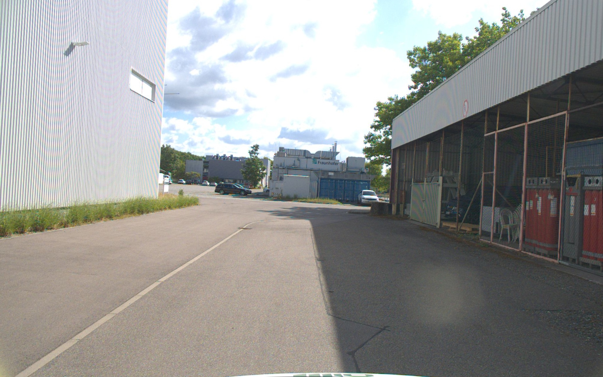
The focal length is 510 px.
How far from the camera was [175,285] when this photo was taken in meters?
7.79

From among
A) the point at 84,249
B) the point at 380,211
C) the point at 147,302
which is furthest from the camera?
the point at 380,211

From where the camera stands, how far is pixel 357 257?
11.4 metres

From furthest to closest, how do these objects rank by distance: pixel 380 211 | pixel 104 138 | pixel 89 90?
pixel 380 211 > pixel 104 138 > pixel 89 90

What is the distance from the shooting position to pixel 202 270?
9.06 m

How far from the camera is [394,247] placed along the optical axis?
13.7 meters

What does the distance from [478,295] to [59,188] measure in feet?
52.7

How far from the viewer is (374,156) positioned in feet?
141

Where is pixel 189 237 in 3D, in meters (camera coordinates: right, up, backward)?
(-3.36, -1.43, -14.63)

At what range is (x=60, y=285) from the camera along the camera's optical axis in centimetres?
722

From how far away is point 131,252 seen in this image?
10702 millimetres

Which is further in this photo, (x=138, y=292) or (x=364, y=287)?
(x=364, y=287)

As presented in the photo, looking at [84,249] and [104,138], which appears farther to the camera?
[104,138]

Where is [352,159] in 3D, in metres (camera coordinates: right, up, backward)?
(5.97, 3.24, -65.81)

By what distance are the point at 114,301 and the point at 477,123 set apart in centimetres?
2531

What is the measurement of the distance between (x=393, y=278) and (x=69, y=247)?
22.2 ft

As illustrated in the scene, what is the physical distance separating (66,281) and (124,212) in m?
11.1

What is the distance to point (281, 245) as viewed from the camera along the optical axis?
44.2ft

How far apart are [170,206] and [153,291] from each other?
59.8 feet

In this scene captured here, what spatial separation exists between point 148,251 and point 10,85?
26.2 ft

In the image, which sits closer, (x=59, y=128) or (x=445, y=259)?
(x=445, y=259)

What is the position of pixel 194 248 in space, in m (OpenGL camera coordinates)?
(-2.70, -1.46, -12.23)

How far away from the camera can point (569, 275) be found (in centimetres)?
951
